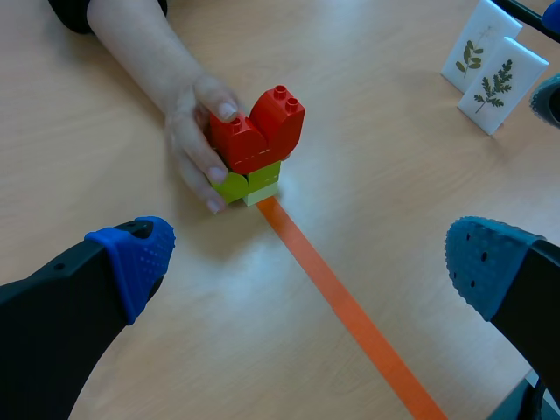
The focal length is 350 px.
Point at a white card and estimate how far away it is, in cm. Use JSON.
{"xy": [514, 67], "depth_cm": 33.6}
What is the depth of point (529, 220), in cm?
33.1
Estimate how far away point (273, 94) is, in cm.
23.1
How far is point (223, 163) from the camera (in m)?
0.257
